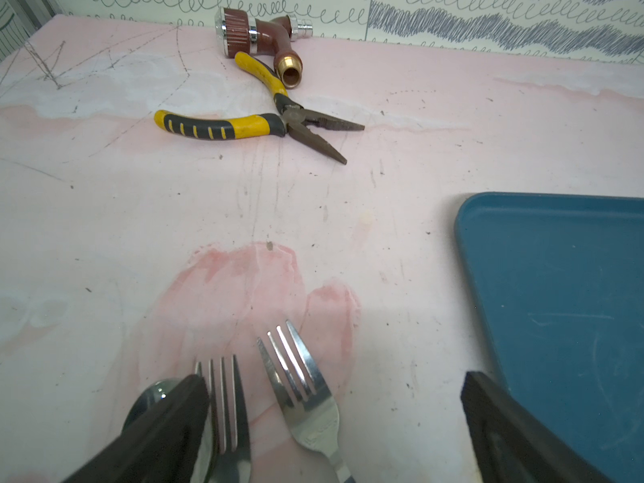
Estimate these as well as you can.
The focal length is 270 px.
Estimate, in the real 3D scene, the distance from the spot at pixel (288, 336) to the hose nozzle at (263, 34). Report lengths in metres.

Approx. 0.272 metres

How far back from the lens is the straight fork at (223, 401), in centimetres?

Approx. 12.8 centimetres

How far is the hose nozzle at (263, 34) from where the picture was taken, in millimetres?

Approx. 269 millimetres

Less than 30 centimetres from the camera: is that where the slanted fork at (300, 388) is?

Yep

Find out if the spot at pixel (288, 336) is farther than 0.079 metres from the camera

Yep

